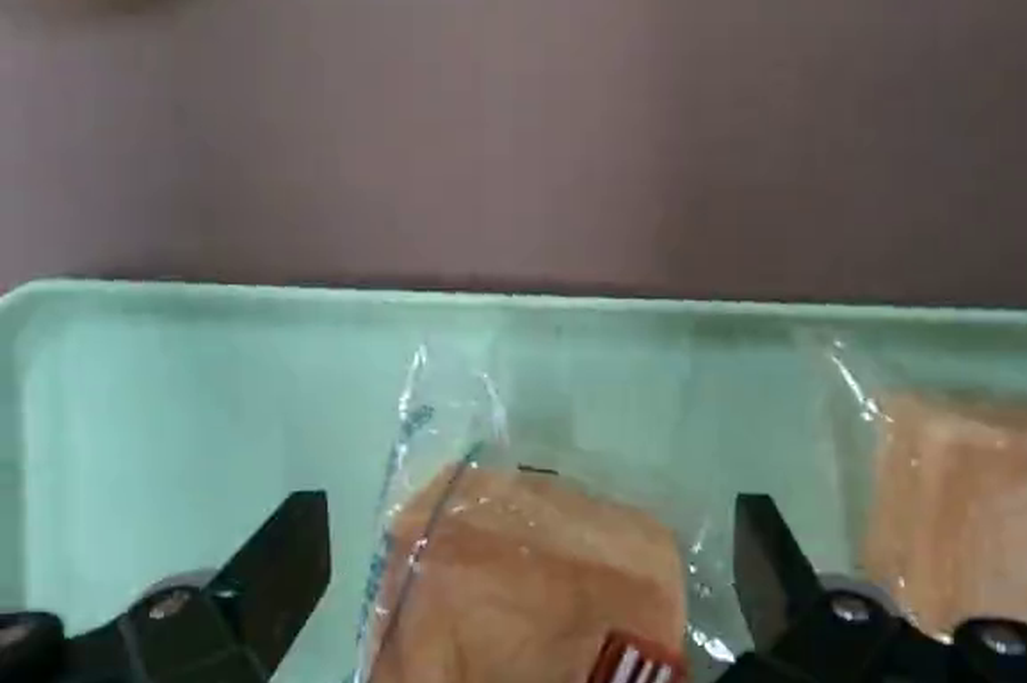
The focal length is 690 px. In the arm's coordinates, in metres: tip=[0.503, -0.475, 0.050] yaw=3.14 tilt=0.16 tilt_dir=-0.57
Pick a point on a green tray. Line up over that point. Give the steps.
Green tray: at (168, 408)
Spot straight below the gripper: (569, 443)
Error right in the image ≈ -0.133 m
Error up in the image ≈ 0.007 m
Image right, in the arm's axes = (cos(yaw), sin(yaw)) = (cos(3.14), sin(3.14)) = (-1.000, 0.002)
Image up, in the arm's axes = (-sin(yaw), cos(yaw)) = (-0.002, -1.000)
Move = error right × image right + error up × image up = -0.133 × (-1.000, 0.002) + 0.007 × (-0.002, -1.000) = (0.133, -0.007) m
New position = tip + move = (0.503, -0.475) + (0.133, -0.007) = (0.636, -0.482) m
Distance to move = √(0.133² + (-0.007)²) = 0.133 m
Lined up before the move (within 0.02 m)? 0.133 ≥ 0.02, so no
